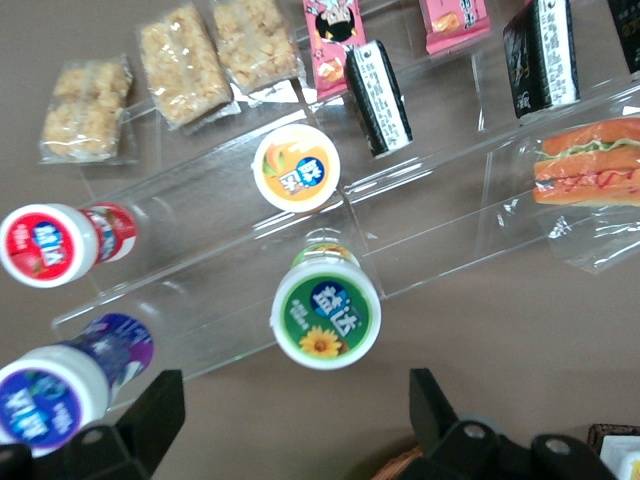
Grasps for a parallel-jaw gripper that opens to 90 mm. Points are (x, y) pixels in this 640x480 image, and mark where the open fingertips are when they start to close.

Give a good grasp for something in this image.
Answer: [[244, 183], [354, 156]]

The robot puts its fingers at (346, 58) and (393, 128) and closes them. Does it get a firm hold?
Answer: No

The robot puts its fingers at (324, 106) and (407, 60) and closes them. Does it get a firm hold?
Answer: Yes

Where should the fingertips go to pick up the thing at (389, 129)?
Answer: [[342, 118], [407, 94]]

